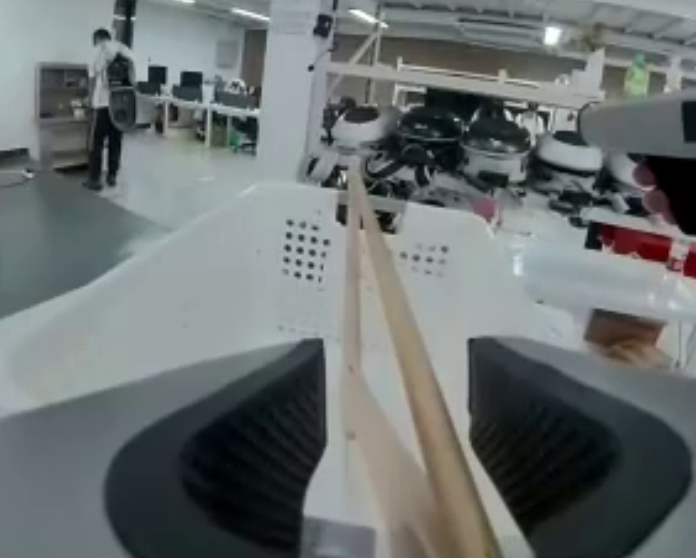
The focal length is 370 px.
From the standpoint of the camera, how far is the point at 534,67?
3865mm

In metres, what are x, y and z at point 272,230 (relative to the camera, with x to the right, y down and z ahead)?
(-0.088, -0.054, 0.435)

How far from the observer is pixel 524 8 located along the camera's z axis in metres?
1.304

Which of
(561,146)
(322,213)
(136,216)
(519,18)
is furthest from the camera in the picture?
(136,216)

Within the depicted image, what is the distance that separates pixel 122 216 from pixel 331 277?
280.4 centimetres

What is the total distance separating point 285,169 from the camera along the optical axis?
1.752 meters

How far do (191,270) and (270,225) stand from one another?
0.141m

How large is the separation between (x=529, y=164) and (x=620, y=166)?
15.41 inches

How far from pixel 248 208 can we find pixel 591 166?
1.381 metres

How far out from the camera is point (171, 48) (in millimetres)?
4701

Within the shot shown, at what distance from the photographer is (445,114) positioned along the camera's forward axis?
148.0 centimetres

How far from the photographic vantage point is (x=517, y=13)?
4.604 ft

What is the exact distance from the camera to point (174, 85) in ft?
16.421

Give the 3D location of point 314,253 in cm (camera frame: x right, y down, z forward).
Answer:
(-3.9, -3.0, 44.4)

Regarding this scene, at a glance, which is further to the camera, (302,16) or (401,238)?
(302,16)

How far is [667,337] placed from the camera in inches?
65.67

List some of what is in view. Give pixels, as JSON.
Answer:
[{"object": "wooden hanger", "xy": [371, 277]}]

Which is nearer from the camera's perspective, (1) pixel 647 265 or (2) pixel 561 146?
(2) pixel 561 146
